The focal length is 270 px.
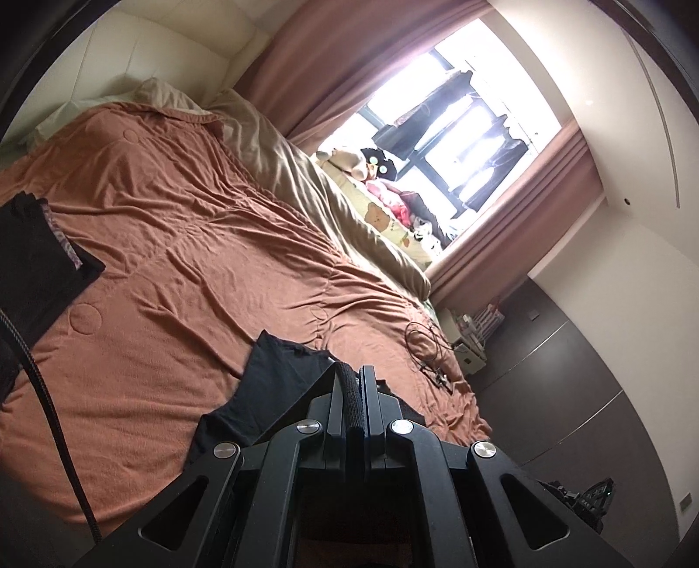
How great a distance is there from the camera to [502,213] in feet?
5.179

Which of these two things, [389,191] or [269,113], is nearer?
[269,113]

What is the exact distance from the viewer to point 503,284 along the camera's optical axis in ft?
6.404

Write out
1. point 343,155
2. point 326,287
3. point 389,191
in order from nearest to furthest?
point 326,287, point 343,155, point 389,191

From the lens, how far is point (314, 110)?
1.272m

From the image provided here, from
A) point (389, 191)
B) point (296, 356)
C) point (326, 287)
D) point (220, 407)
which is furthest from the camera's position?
point (389, 191)

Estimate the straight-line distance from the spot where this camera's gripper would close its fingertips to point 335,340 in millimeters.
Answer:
550

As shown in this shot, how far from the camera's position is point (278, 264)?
73.9cm

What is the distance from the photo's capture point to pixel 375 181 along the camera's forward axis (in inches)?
73.48

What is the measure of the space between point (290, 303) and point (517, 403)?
5.521 ft

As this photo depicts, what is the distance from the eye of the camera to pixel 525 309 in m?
1.851

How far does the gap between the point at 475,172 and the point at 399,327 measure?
1.859 meters

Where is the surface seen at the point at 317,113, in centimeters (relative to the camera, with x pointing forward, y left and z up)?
(126.7, 19.5, 109.5)

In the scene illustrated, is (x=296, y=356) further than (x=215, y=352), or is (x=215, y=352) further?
(x=296, y=356)

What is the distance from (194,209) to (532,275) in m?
2.405

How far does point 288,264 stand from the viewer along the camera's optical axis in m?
0.764

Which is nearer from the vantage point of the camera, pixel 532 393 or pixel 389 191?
pixel 532 393

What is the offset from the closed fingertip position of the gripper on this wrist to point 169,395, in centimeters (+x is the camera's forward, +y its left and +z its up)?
(15.2, 24.0, -8.6)

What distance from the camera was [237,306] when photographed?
50.7 centimetres

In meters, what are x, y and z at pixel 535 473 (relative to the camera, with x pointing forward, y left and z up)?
(1.095, -1.112, -1.021)

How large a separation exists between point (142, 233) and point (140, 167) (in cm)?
18.7

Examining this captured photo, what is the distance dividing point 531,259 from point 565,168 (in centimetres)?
82.4

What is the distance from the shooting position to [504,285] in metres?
1.959

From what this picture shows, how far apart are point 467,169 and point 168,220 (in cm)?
231.8

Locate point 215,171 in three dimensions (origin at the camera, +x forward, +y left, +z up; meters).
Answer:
(0.723, 0.444, 0.431)

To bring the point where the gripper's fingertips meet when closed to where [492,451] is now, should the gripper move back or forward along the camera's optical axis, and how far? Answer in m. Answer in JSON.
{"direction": "back", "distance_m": 0.070}

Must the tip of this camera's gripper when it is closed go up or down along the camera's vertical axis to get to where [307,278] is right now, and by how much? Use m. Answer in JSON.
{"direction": "up", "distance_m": 0.108}
